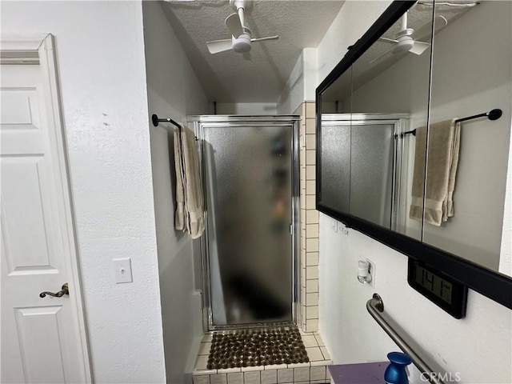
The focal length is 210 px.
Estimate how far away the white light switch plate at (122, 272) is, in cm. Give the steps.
Endpoints: (123, 258), (123, 283)
True span ≈ 12.6 cm
Span in pixels = 283 − 258 = 25 px
Depth = focal length × true span / span in pixels = 210 × 12.6 / 25 = 105.8 cm
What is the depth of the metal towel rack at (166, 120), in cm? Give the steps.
Endpoints: (152, 122), (181, 125)
True span ≈ 14.8 cm
Span in pixels = √((181 − 152)² + (125 − 122)²) = 29 px
Depth = focal length × true span / span in pixels = 210 × 14.8 / 29 = 107.2 cm
